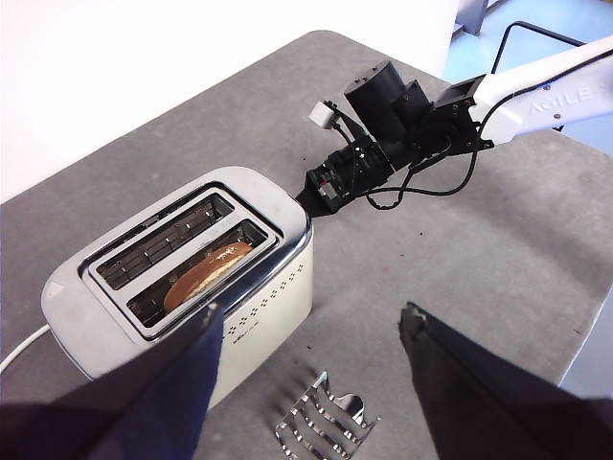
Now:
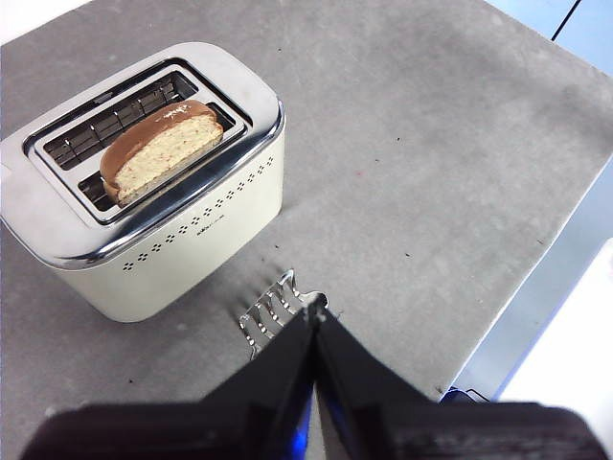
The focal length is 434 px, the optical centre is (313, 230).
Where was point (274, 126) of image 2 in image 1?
[303, 237]
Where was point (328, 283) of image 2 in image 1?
[362, 384]
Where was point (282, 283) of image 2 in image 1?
[316, 386]
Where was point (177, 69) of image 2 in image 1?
[216, 191]
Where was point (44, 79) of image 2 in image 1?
[94, 199]
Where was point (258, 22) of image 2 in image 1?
[283, 136]
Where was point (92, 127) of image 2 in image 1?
[140, 247]
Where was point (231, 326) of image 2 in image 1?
[267, 435]
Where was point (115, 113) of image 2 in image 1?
[161, 232]
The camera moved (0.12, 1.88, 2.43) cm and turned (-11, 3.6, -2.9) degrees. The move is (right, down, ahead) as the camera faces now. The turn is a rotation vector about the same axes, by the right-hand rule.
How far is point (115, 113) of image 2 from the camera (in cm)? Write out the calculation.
Same point in image 1: (161, 232)
Lens distortion: small
Corrected for the turn = (161, 232) rotated by (11, -3.6, 2.9) degrees = (128, 138)
Disparity in y = 138 − 113 = 25 px
Pixels from centre = 138 − 230 = -92 px
Depth = (focal length × move down − pixels from centre × move ahead) / disparity = (434 × 1.88 − (-92) × 2.43) / 25 = (815.92 − (-223.56)) / 25 = 1039.48 / 25 = 41.6 cm
